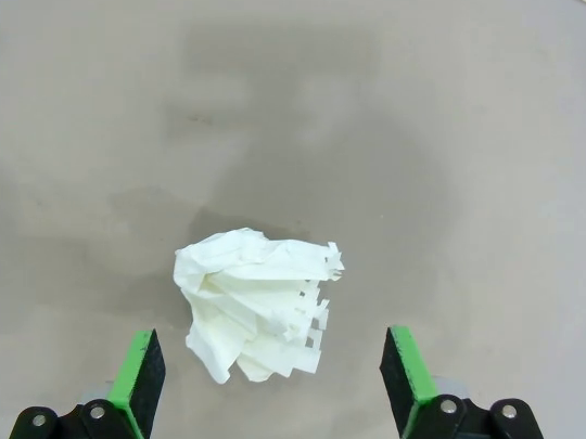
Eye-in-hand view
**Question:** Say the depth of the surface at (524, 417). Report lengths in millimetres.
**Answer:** 80 mm

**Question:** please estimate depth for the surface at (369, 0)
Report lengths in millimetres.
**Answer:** 146 mm

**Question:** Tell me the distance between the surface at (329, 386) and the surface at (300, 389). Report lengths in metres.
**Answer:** 0.015 m

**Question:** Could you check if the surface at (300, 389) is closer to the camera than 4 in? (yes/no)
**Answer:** no

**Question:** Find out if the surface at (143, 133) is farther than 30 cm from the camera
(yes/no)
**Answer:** no

